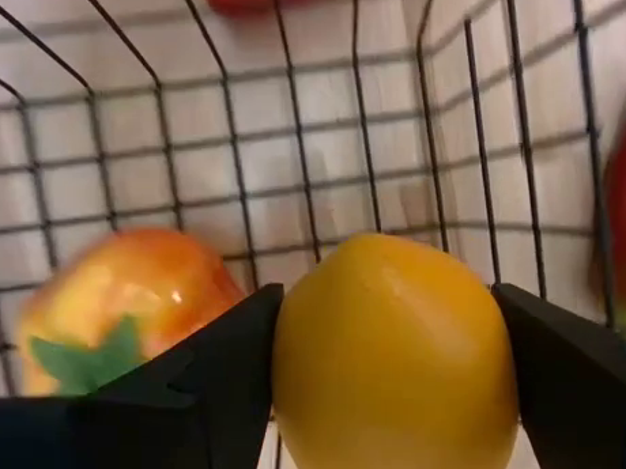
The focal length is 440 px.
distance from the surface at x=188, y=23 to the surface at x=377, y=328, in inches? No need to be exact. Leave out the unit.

7

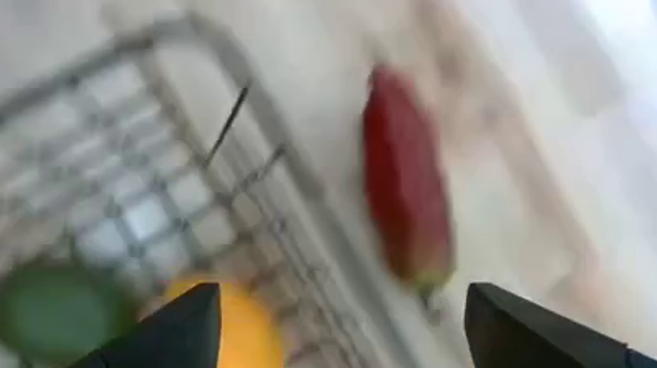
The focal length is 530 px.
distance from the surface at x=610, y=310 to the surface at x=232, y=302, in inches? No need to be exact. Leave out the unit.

10

